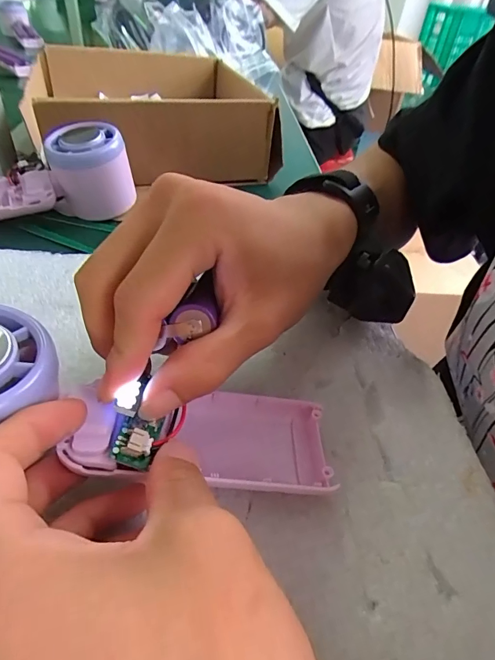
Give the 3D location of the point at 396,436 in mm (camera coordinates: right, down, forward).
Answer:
(70, 50, 192)

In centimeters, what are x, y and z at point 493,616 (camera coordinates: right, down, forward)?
(8.6, 10.0, 14.2)

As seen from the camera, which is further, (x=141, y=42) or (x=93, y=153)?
(x=141, y=42)

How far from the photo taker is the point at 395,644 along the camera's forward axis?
0.134 m

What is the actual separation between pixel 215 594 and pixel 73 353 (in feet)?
0.522

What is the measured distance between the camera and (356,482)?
0.176 m

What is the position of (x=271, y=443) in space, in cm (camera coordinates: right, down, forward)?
(1.1, 5.0, 18.1)

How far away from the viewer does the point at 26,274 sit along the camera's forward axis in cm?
25.2

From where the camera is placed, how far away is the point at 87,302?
152 mm

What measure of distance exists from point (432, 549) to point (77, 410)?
5.57 inches

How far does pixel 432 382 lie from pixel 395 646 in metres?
0.127

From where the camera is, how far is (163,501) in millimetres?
115

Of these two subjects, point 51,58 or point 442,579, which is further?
point 51,58

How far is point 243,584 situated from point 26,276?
0.229 metres

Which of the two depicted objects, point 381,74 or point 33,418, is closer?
point 33,418

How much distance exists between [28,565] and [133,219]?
4.27 inches

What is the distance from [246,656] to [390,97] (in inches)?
69.46

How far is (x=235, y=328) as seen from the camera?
15.4 cm

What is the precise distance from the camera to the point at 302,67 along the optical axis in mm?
1213

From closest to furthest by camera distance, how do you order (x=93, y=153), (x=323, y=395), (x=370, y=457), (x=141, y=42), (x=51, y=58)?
(x=370, y=457)
(x=323, y=395)
(x=93, y=153)
(x=51, y=58)
(x=141, y=42)

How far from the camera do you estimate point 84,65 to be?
47.2cm

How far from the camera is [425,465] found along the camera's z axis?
0.598 feet

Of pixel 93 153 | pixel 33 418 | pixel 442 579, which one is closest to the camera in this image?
pixel 33 418
